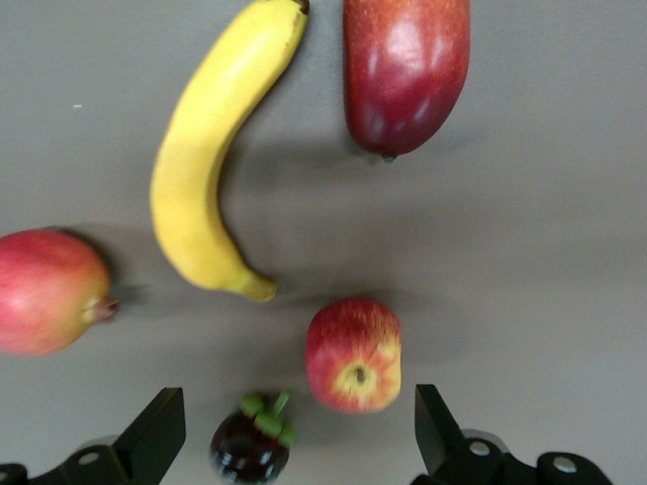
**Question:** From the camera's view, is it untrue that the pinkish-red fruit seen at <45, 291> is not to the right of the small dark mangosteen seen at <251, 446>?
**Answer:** no

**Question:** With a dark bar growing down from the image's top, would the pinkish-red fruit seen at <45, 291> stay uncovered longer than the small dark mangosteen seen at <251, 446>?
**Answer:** no

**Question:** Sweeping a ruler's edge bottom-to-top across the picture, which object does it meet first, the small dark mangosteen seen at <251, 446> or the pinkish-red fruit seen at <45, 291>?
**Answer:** the small dark mangosteen

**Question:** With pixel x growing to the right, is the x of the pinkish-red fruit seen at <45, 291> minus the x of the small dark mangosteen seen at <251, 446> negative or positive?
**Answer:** negative

